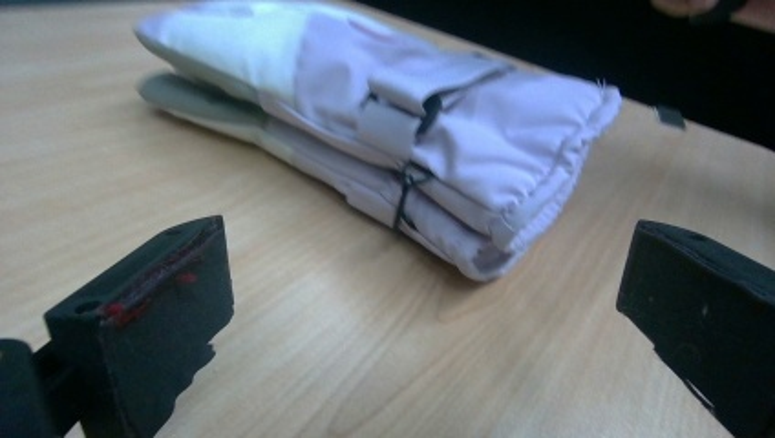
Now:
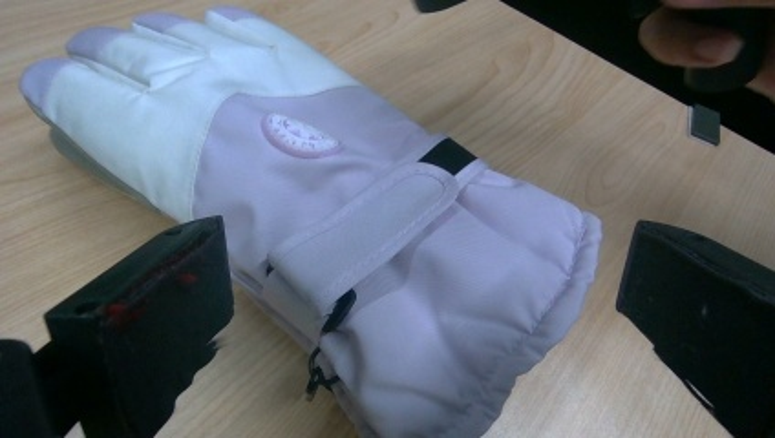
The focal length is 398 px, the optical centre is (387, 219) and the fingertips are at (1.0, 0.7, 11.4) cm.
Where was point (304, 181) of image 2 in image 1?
[383, 57]
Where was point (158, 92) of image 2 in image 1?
[259, 17]
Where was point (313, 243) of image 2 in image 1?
[404, 70]
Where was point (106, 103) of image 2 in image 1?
[216, 23]
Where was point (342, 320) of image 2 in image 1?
[432, 122]
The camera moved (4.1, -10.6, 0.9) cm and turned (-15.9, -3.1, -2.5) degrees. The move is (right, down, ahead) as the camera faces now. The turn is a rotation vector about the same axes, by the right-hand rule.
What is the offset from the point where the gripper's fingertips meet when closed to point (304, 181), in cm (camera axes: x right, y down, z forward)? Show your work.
Same point in image 1: (383, 57)
Lens distortion: small
Without the rotation = (383, 57) rotated by (15.9, 3.1, 2.5) degrees = (417, -92)
Disparity in y = -92 - 181 = -273 px
Pixels from centre = -92 - 219 = -311 px
Depth = (focal length * move down - pixels from centre * move ahead) / disparity = (398 * (-10.6) - (-311) * 0.9) / (-273) = (-4218.8 - (-279.9)) / (-273) = -3938.9 / (-273) = 14.4 cm
Right of the camera = (x - centre x) * depth / focal length = (304 - 387) * 14.4 / 398 = -3.0 cm
Down from the camera = (y - centre y) * depth / focal length = (181 - 219) * 14.4 / 398 = -1.4 cm
From the fingertips = (right, down, depth) - fingertips = (-3.0, -1.4, 14.4) - (1.0, 0.7, 11.4) = (-4.0, -2.1, 3.0) cm
Would closing now pinch that exact spot? no
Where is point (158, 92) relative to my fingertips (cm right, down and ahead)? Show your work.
Same point in image 1: (259, 17)
Lens distortion: small
Without the rotation = (259, 17) rotated by (15.9, 3.1, 2.5) degrees = (271, -151)
Disparity in y = -151 - 92 = -243 px
Pixels from centre = -151 - 219 = -370 px
Depth = (focal length * move down - pixels from centre * move ahead) / disparity = (398 * (-10.6) - (-370) * 0.9) / (-243) = (-4218.8 - (-333)) / (-243) = -3885.8 / (-243) = 16.0 cm
Right of the camera = (x - centre x) * depth / focal length = (158 - 387) * 16.0 / 398 = -9.2 cm
Down from the camera = (y - centre y) * depth / focal length = (92 - 219) * 16.0 / 398 = -5.1 cm
From the fingertips = (right, down, depth) - fingertips = (-9.2, -5.1, 16.0) - (1.0, 0.7, 11.4) = (-10.2, -5.8, 4.6) cm
Would closing now pinch that exact spot? no
